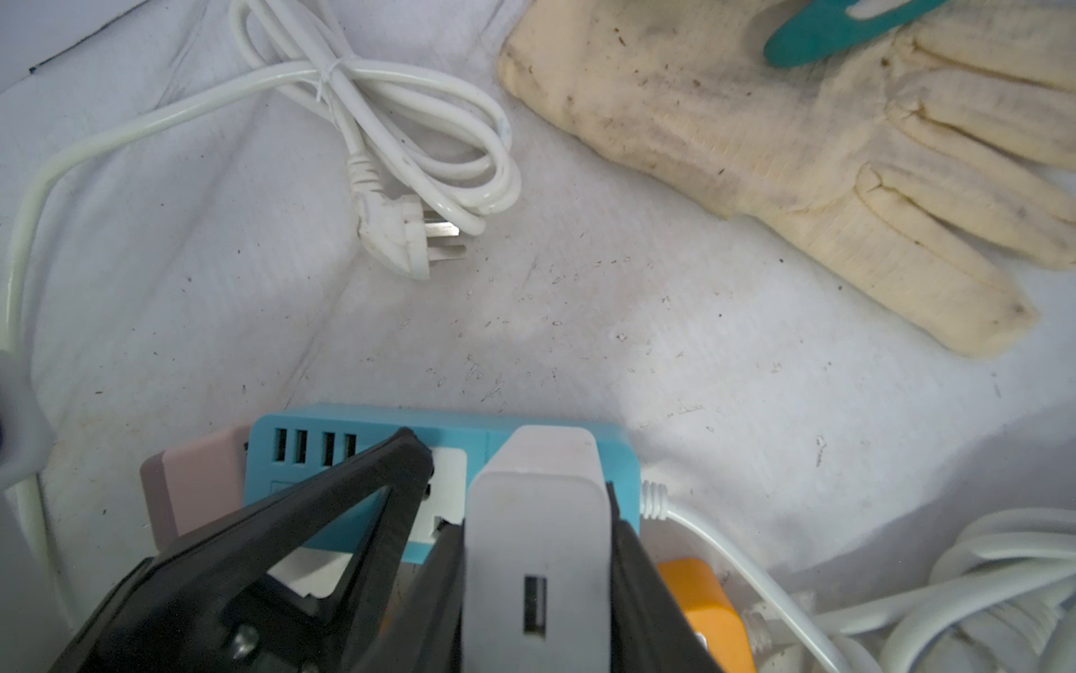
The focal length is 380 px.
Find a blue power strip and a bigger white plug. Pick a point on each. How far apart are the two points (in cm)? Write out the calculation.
Blue power strip: pixel (300, 440), depth ≈ 15.3 cm
Bigger white plug: pixel (398, 227), depth ≈ 15.6 cm
Offset in the image plane ≈ 9.0 cm
Depth offset = 15.6 - 15.3 = 0.3 cm
Total distance = √(offset in the image plane² + depth offset²) = √(9.0² + 0.3²) = 9.0 cm
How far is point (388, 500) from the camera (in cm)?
12.5
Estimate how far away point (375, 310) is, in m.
0.186
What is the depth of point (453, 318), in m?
0.182
